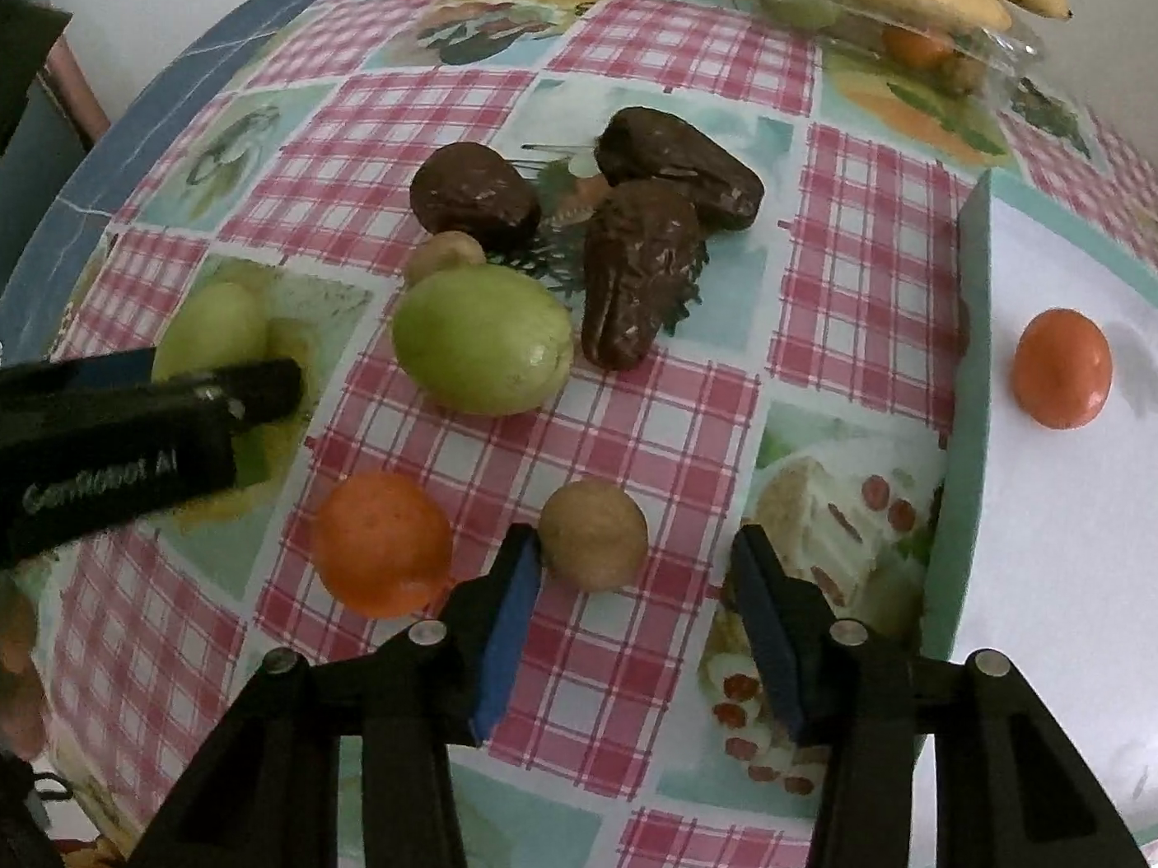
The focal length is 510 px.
Since the small brown fruit at (590, 525) won't move, the small orange fruit at (1062, 372) must go to the left in the image to meet it.
The vertical direction in the picture that takes the small brown fruit at (590, 525) to the small orange fruit at (1062, 372) is up.
